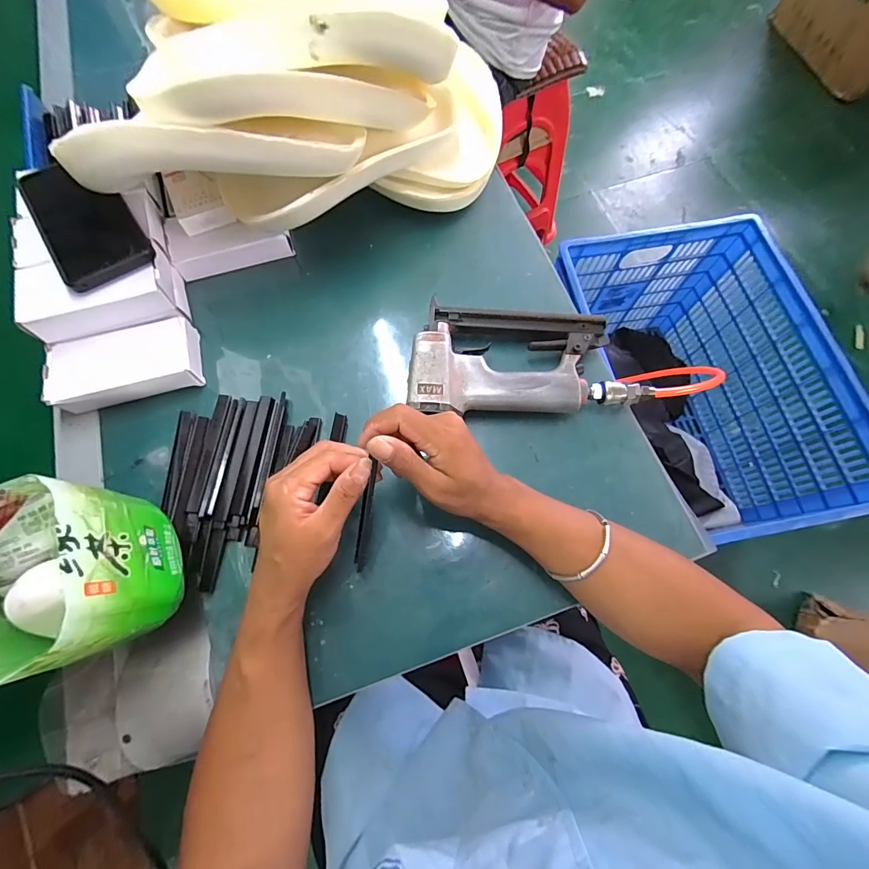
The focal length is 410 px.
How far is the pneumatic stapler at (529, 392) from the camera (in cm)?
39.6
